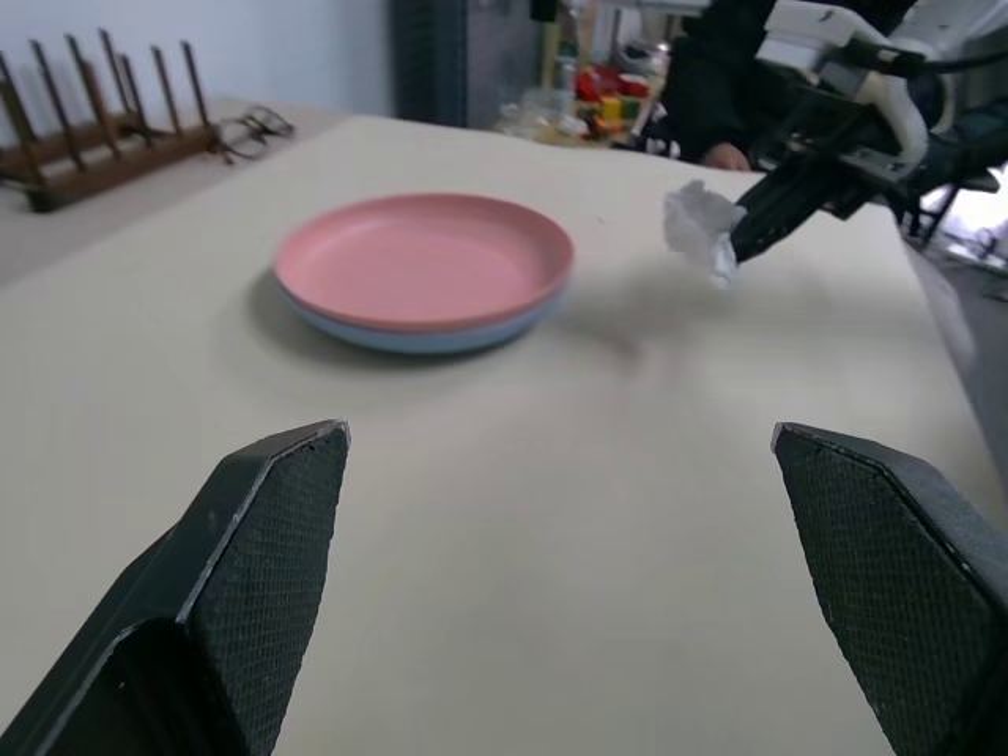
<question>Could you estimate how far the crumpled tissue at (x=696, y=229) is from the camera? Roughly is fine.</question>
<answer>33 cm</answer>
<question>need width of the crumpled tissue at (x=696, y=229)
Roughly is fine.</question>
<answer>5 cm</answer>
